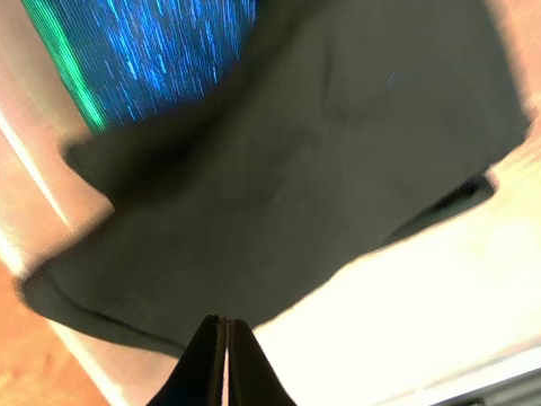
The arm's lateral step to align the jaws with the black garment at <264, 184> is 2 cm to the right.
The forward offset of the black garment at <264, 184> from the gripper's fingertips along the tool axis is 11 cm.
